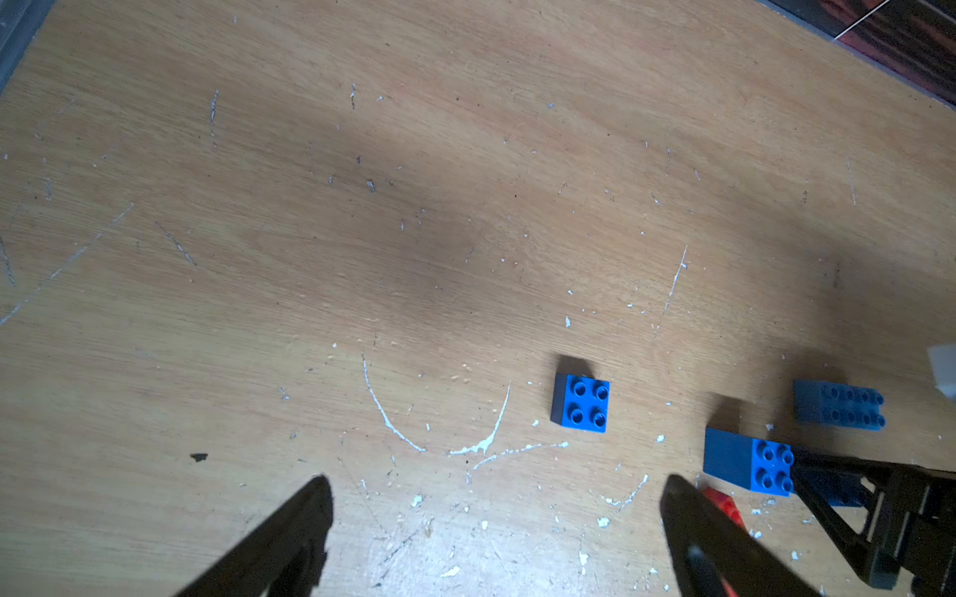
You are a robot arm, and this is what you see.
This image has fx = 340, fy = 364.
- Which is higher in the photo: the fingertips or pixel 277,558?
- the fingertips
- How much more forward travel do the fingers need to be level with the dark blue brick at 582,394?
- 11.1 centimetres
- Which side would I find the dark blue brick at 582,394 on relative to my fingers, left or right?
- right
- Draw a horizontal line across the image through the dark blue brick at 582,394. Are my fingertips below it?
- yes
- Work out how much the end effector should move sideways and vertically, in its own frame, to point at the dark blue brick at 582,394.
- 6.2 centimetres to the right; 6.4 centimetres down
